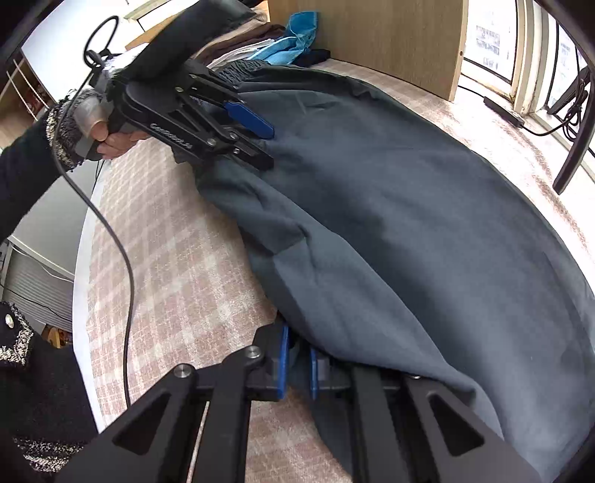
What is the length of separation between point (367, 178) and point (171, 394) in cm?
20.4

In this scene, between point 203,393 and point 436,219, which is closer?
point 203,393

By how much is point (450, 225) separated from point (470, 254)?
3.0 centimetres

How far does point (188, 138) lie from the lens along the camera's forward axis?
13.5 centimetres

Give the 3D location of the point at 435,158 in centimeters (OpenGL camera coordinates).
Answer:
(14.1, 9.2, -18.5)

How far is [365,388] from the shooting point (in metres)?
0.065

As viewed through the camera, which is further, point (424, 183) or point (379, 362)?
point (424, 183)

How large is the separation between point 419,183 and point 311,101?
170 mm

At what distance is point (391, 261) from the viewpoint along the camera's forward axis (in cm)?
15.7

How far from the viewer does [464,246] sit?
0.149 meters

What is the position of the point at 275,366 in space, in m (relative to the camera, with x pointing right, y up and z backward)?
(-0.008, -0.045, -0.080)

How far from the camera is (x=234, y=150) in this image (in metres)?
0.171

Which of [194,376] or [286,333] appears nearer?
[194,376]

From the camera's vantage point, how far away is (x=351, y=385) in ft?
0.231

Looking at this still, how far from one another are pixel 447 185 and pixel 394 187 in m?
0.056

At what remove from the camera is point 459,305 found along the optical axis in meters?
0.126

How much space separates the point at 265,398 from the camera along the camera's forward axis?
0.071 metres

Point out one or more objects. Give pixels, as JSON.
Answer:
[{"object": "checked table cover", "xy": [167, 260]}, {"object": "cable", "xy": [131, 285]}]
